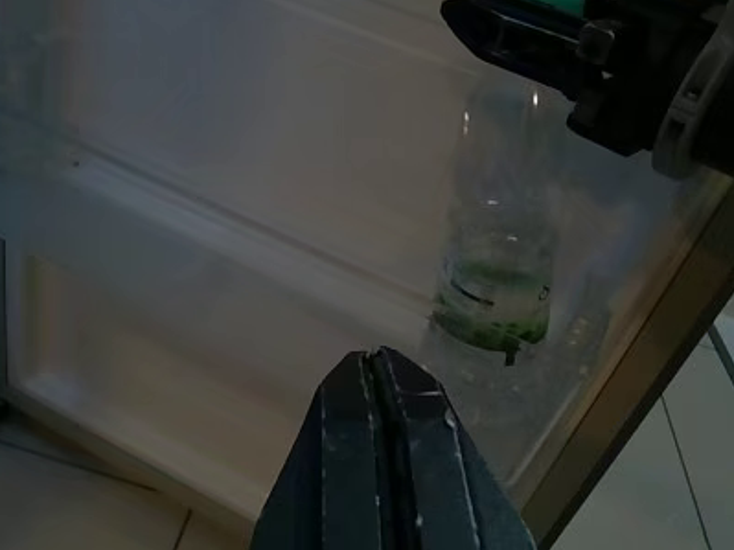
viewer distance to the bottle near [499, 238] (mm): 404
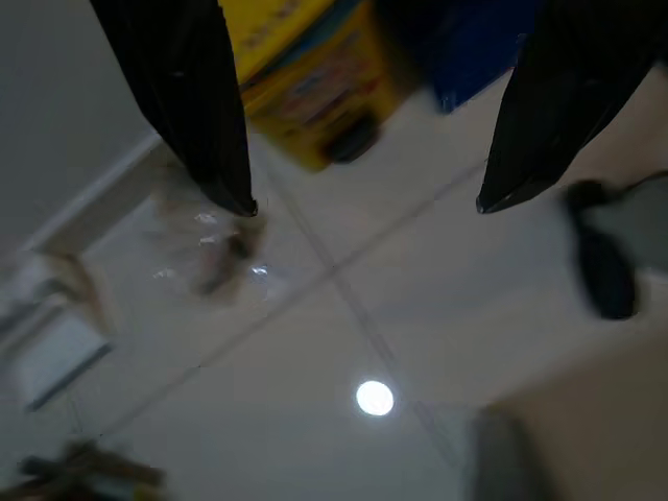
viewer distance to point [464, 414] (mm): 577
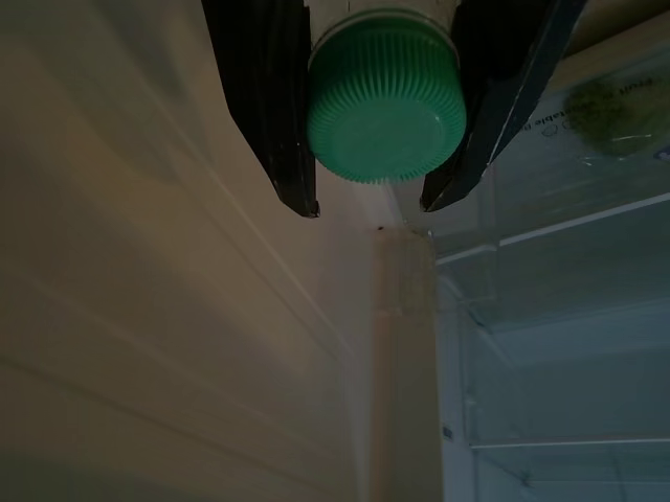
viewer distance to point [302, 70] (mm): 70
